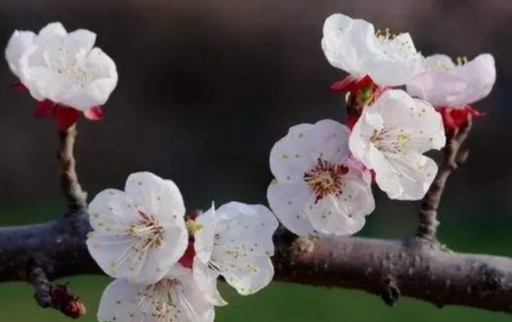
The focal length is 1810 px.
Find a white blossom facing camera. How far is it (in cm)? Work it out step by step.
Position in the image: (318, 181)
Edges: (296, 125), (340, 234)
Size in the image = sqrt((340 - 296)^2 + (234 - 125)^2) = 118 px
Real size: about 2.6 cm
Depth = focal length * real size / size in the image = 1810 * 2.6 / 118 = 39.9 cm
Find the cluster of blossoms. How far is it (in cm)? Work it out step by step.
Position in the image: (373, 128)
Edges: (286, 225), (439, 55)
Size in the image = sqrt((439 - 286)^2 + (225 - 55)^2) = 229 px
Real size: about 5.0 cm
Depth = focal length * real size / size in the image = 1810 * 5.0 / 229 = 39.5 cm
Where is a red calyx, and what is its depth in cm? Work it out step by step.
Position in the image: (65, 114)
Edges: (34, 111), (102, 117)
Size in the image = sqrt((102 - 34)^2 + (117 - 111)^2) = 68 px
Real size: about 1.7 cm
Depth = focal length * real size / size in the image = 1810 * 1.7 / 68 = 45.2 cm
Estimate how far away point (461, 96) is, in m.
0.426
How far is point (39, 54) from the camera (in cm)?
43.7
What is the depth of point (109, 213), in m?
0.397
